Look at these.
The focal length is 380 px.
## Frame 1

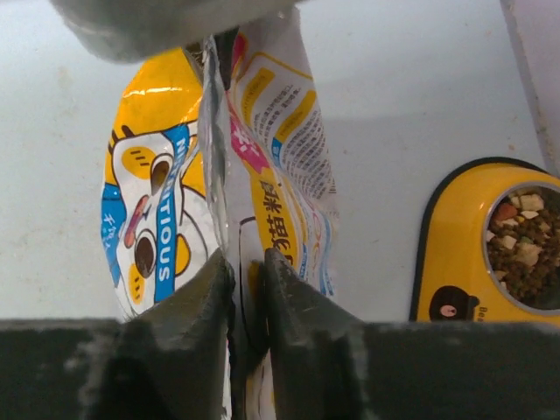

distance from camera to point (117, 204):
240 millimetres
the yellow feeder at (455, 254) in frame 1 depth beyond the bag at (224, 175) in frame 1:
270 millimetres
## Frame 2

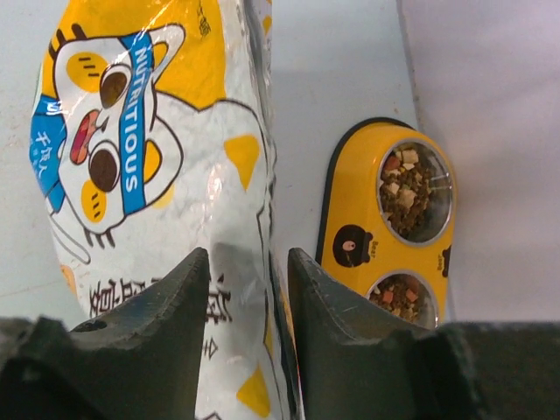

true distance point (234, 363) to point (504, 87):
496 millimetres
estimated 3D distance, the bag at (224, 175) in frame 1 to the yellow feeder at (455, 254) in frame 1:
343 millimetres
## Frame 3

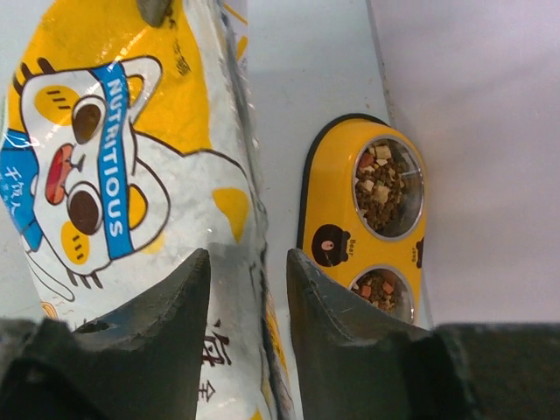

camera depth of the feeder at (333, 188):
471 millimetres
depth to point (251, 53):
446 millimetres
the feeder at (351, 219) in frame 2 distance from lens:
461 millimetres
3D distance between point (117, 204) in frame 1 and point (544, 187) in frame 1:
435 millimetres
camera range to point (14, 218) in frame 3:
207 millimetres
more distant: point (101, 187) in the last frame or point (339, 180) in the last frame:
point (339, 180) in the last frame
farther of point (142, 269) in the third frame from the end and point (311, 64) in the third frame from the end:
point (311, 64) in the third frame from the end
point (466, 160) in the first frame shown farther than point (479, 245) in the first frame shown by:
63 millimetres
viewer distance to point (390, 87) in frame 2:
550 millimetres
